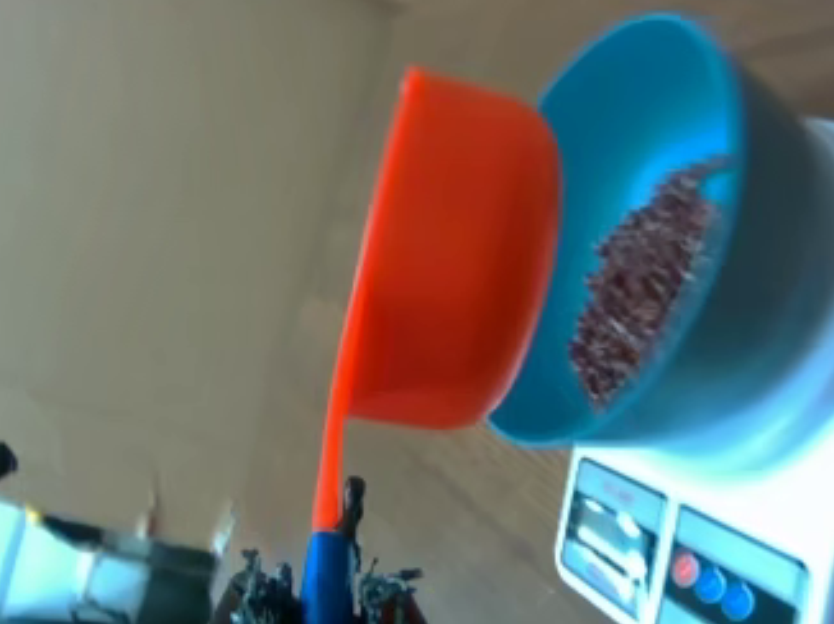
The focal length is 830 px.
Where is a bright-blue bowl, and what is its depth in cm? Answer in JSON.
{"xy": [656, 103], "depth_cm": 35.0}
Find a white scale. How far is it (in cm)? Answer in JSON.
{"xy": [720, 517], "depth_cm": 31.4}
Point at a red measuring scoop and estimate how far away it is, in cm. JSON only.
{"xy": [459, 251], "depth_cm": 13.1}
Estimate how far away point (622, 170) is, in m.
0.378
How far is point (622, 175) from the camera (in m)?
0.380
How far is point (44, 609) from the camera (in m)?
3.668
